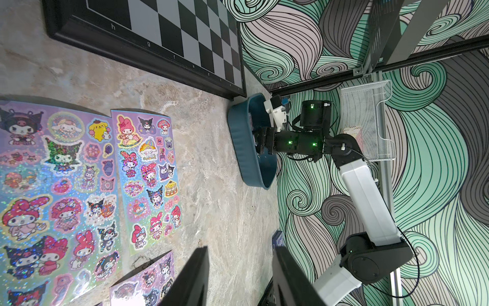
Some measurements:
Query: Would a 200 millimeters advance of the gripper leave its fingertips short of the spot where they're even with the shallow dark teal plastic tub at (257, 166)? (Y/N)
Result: Y
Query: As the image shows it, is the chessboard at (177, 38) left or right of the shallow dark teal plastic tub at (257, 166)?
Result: left
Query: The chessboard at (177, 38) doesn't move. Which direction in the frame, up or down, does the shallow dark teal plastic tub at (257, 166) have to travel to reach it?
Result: up
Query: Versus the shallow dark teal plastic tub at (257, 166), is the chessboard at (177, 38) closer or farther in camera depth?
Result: closer
